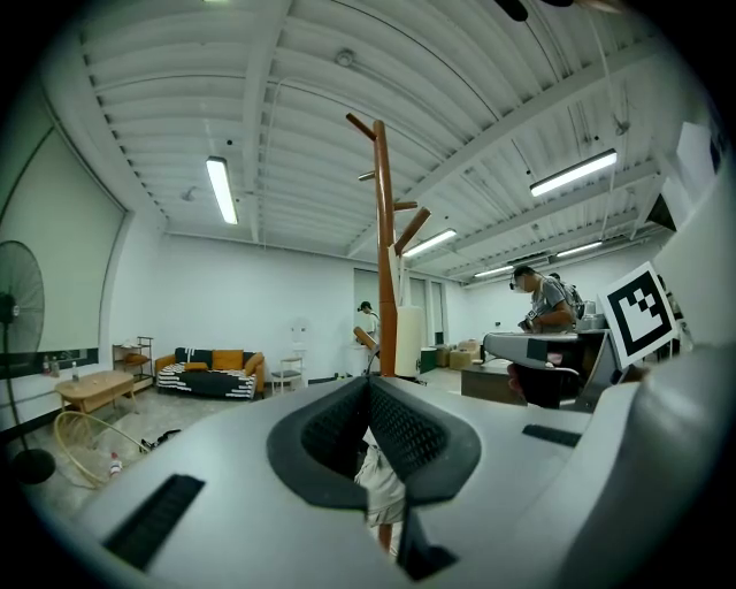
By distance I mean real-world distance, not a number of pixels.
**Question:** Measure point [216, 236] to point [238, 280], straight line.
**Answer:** approx. 137 centimetres

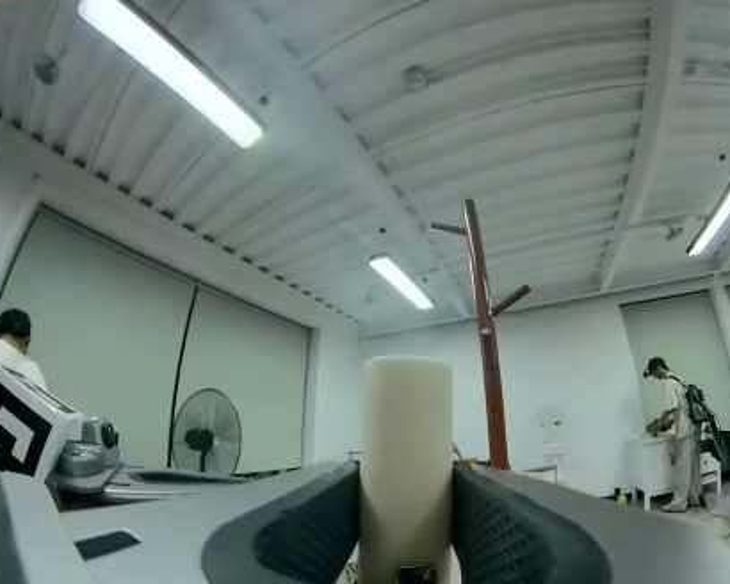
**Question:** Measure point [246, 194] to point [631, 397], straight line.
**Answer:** approx. 689 centimetres

